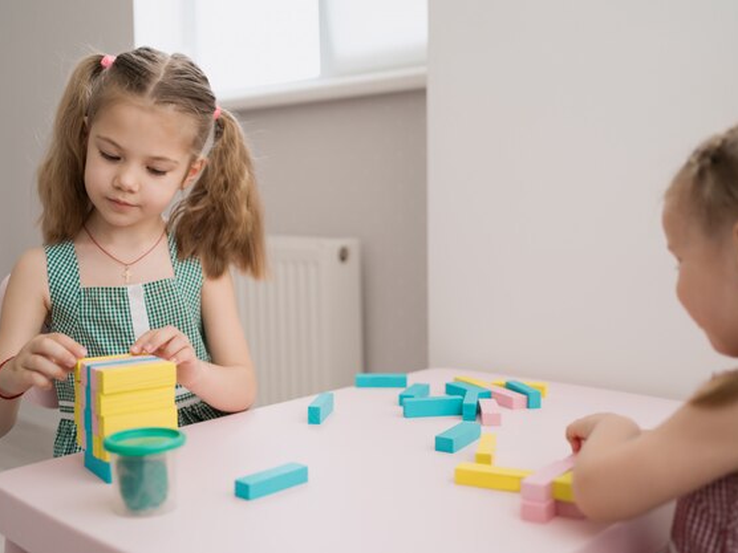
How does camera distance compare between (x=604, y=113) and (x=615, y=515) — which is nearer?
(x=615, y=515)

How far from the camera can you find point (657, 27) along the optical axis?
1136mm

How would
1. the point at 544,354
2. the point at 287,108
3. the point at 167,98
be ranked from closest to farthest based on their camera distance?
the point at 167,98, the point at 544,354, the point at 287,108

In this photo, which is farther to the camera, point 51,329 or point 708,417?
point 51,329

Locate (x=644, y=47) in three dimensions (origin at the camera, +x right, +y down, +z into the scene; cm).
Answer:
(39, -32, 115)

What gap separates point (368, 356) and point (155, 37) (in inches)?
44.5

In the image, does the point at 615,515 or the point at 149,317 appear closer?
the point at 615,515

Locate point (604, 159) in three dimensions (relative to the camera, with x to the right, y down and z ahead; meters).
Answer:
(0.35, -0.17, 1.21)

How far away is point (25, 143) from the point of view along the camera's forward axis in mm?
2690

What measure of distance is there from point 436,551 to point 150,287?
646mm

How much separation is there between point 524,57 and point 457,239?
1.03 ft

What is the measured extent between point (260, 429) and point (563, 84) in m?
0.69

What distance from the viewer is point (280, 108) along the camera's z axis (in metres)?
2.00

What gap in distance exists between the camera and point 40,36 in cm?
259

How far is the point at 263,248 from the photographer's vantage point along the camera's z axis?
1274 millimetres

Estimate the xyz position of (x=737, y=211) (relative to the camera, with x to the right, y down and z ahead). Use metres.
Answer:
(0.27, -0.05, 0.59)

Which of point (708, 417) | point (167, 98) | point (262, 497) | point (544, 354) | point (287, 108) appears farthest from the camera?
point (287, 108)

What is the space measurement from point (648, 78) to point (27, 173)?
86.1 inches

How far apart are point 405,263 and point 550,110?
0.59 metres

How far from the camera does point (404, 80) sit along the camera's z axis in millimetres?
1659

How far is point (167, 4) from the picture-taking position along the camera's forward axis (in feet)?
7.69

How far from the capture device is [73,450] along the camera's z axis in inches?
42.7

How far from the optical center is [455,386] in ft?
3.67
